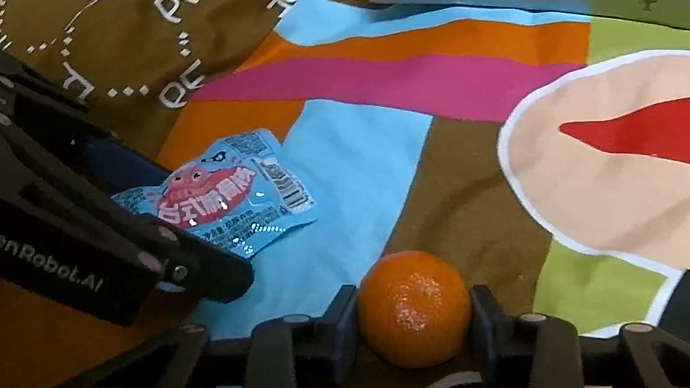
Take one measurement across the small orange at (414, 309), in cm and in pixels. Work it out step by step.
Actual size ≈ 3.3 cm
Edges: (414, 250), (414, 369)
Size in the image = 369 - 250 = 119 px
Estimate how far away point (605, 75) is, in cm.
21.1
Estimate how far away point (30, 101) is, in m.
0.131
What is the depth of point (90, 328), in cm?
13.8
